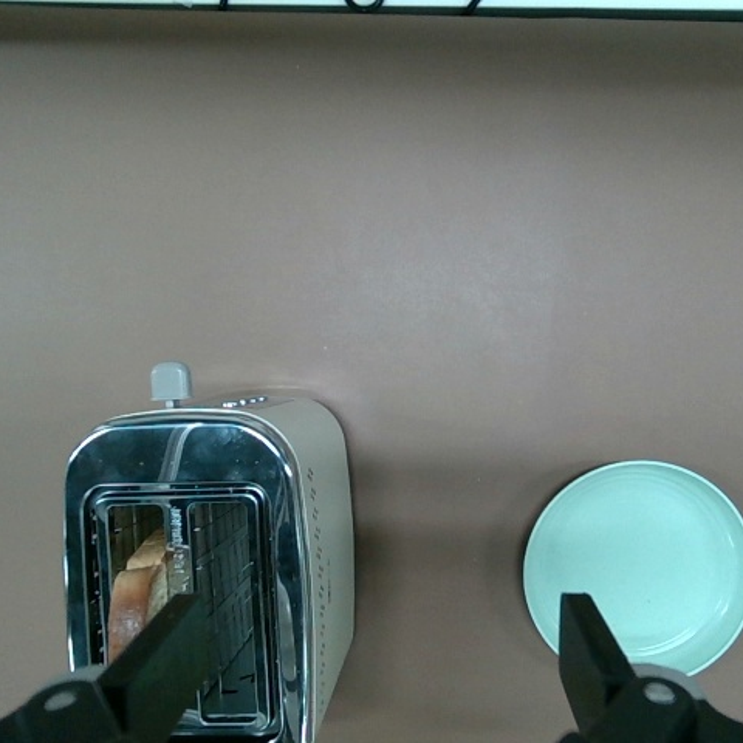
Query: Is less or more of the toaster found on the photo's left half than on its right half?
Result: more
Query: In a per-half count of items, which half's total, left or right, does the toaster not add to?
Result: right
